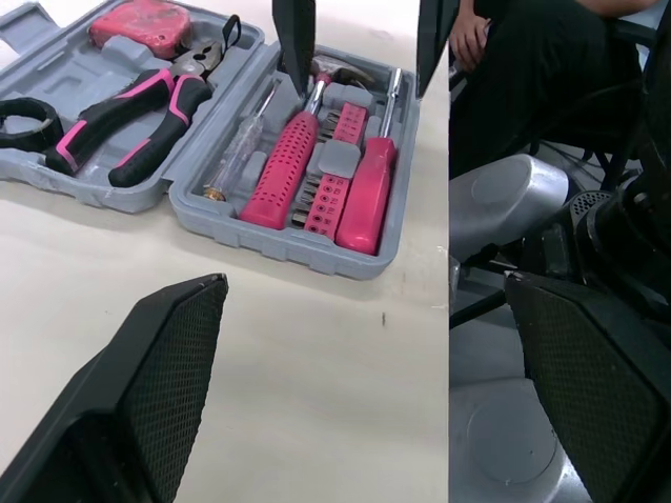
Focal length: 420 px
Tell me how far into the scene the tool case at <313, 252> sits, measured from the camera. 20.1 centimetres
How far does the camera sit from the smooth pink screwdriver at <367, 193>? 23.1 centimetres
If I'm looking through this camera, how far away is the pliers at <165, 136>? 23.2 centimetres
What is the distance between the camera and the textured pink handle at <283, 174>? 23.3 centimetres
Which has more distance from the camera: the pink tape measure at <141, 23> or the spot at pixel <250, 215>? The pink tape measure at <141, 23>
At what distance from the camera does the spot at pixel <362, 45> appear? 38.9 centimetres
What is the Euclidean distance between the smooth pink screwdriver at <367, 193> and the textured pink handle at <283, 174>? 4.9 centimetres
